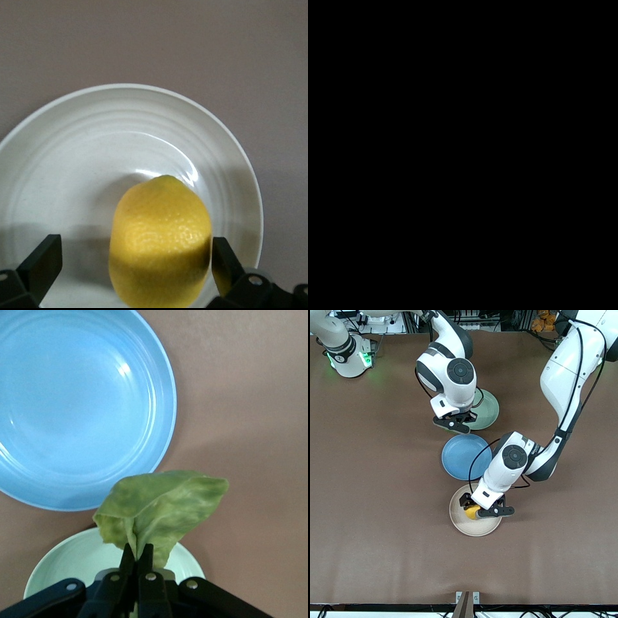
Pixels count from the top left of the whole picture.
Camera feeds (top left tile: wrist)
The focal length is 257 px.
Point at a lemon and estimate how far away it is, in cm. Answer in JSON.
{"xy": [160, 240], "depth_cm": 13.0}
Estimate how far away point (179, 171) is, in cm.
19.5
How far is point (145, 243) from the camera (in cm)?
13.1
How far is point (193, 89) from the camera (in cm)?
20.9
